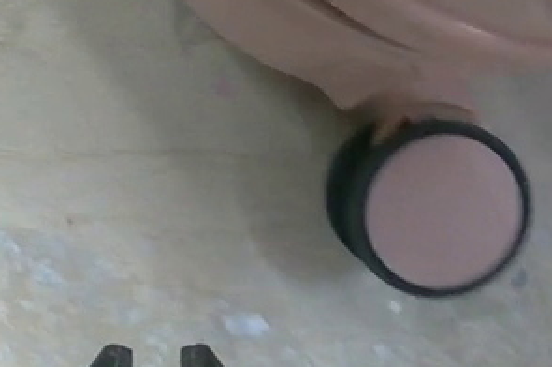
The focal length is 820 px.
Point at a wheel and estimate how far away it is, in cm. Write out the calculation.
Pixel: (429, 201)
Endpoints: (417, 123), (441, 296)
Size in the image = sqrt((441 - 417)**2 + (296 - 123)**2) = 175 px
True size ~ 5.8 cm
Distance = focal length * true size / size in the image = 820 * 5.8 / 175 = 27.2 cm
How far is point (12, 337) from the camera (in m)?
0.269
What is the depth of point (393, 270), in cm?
25.9
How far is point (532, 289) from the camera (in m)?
0.304
